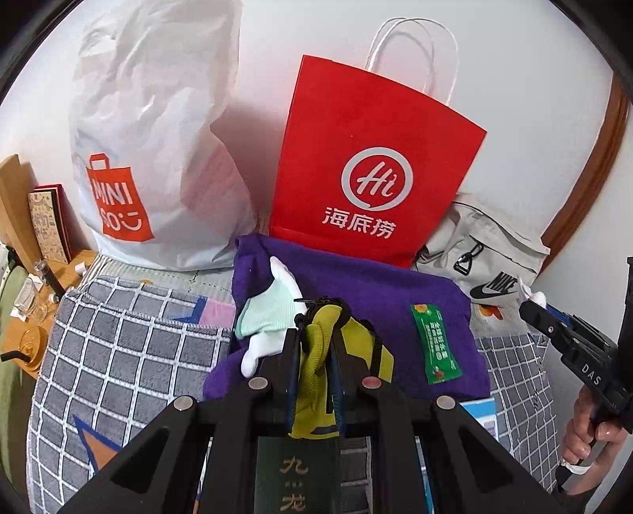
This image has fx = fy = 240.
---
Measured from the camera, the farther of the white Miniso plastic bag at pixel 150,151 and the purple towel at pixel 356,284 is the purple towel.
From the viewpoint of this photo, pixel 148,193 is 16.9 cm away.
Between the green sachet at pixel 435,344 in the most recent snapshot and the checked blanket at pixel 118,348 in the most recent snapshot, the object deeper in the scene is the green sachet.
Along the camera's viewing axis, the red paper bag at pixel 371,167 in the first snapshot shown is 24.6 cm out.
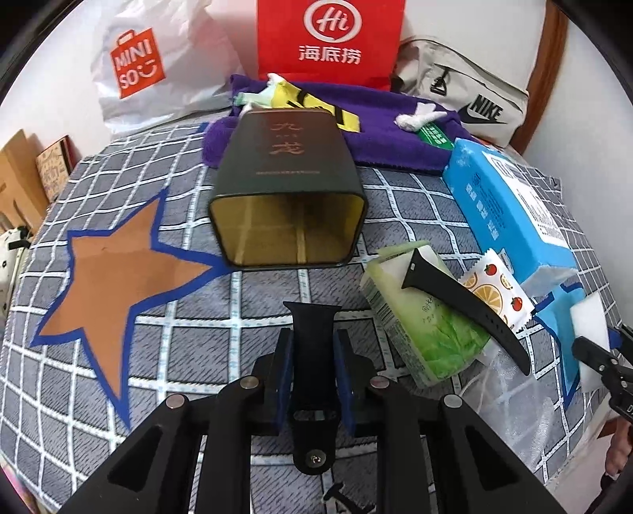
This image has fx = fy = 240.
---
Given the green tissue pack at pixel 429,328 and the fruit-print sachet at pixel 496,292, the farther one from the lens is the fruit-print sachet.
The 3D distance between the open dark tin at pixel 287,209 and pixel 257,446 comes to 11.9 cm.
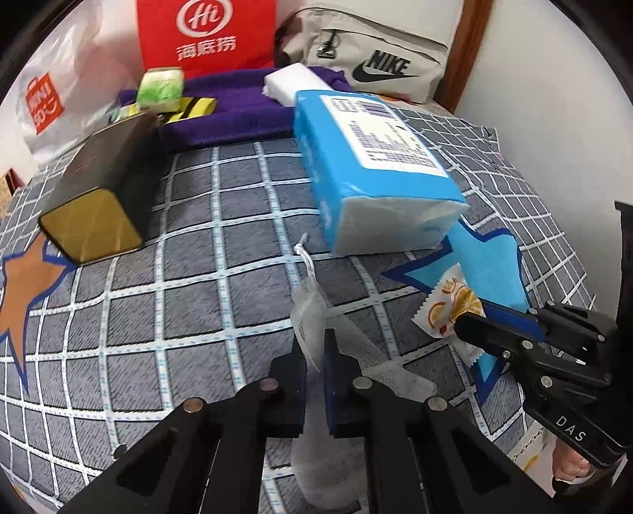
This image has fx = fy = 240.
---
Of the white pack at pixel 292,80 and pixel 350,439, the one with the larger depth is the white pack at pixel 292,80.
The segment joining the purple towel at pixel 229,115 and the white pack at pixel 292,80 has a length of 9.1 cm.
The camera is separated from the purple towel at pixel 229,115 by 18.4 cm.
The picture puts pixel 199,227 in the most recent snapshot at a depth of 15.6 cm.
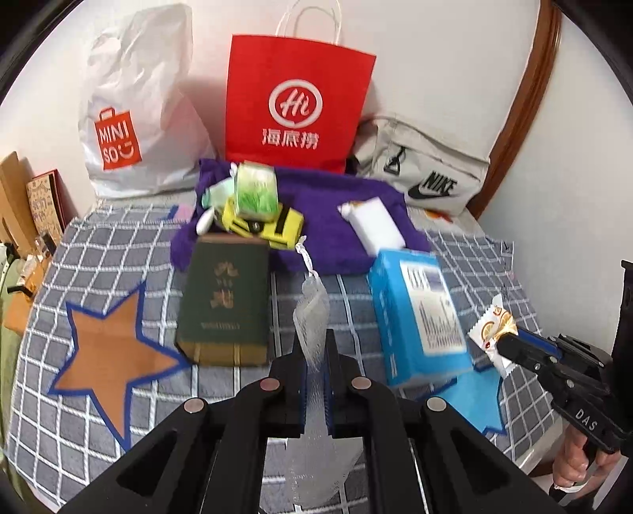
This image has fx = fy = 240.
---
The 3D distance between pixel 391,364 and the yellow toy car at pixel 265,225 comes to 23.0 cm.
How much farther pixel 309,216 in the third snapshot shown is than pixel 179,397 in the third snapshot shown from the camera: 6.9 cm.
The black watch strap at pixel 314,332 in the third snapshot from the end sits 12.0 cm from the camera.
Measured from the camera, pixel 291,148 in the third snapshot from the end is 12.4 cm away.
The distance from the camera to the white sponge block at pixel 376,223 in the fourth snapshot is 32.2 cm.
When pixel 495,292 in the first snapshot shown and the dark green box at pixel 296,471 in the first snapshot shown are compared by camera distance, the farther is pixel 495,292 in the first snapshot shown.
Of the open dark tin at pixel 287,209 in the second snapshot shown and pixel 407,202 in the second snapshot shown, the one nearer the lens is the open dark tin at pixel 287,209 in the second snapshot shown.
